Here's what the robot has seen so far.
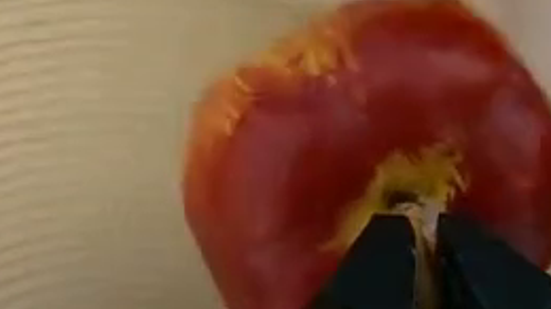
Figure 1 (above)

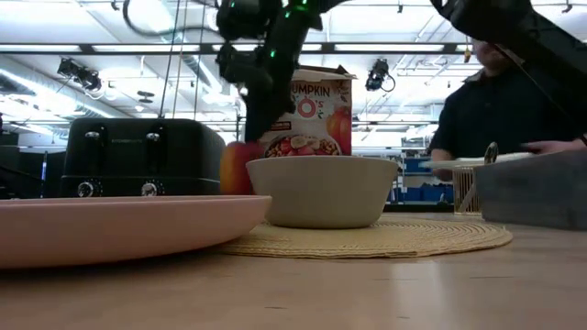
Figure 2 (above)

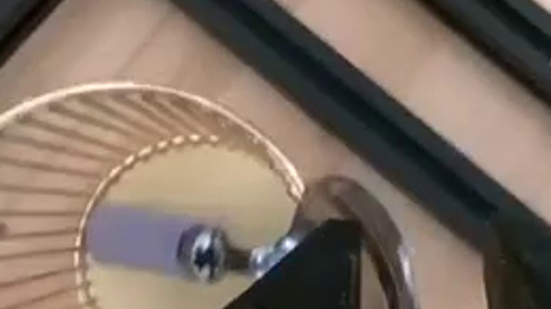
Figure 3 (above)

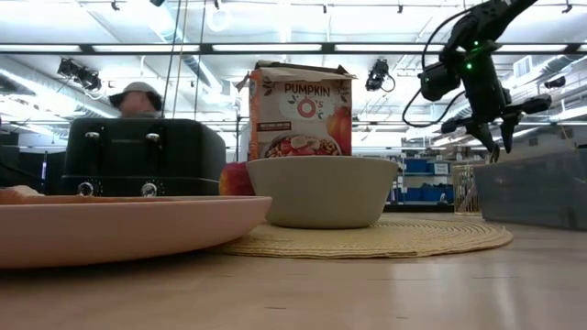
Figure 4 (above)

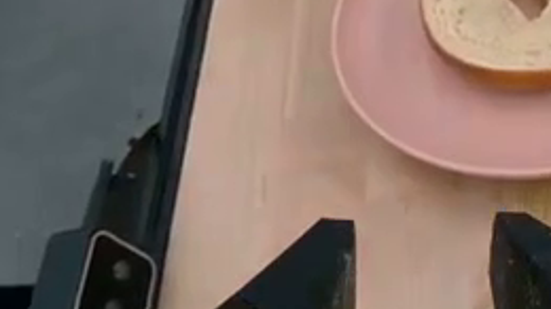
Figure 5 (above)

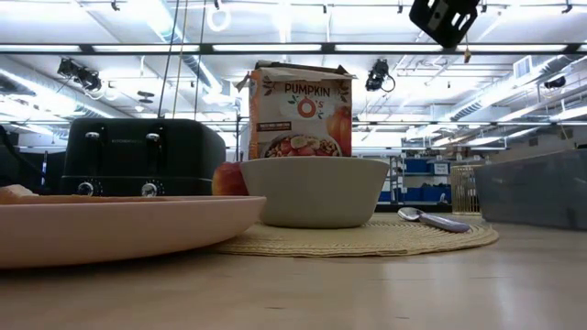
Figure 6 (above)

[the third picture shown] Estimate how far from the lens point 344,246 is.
9.0 centimeters

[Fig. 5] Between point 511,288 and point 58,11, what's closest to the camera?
Point 511,288

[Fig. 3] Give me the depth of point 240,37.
24.2 centimeters

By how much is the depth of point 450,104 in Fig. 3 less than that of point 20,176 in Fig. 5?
141.6 centimeters

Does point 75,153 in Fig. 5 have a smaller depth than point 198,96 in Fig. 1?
No

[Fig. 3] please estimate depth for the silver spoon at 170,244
24.4 centimeters

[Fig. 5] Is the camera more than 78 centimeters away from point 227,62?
No

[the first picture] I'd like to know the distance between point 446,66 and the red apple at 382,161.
1.8 centimeters

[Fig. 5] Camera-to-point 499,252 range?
10.3 centimeters

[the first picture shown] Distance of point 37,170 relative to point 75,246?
2.7 centimeters

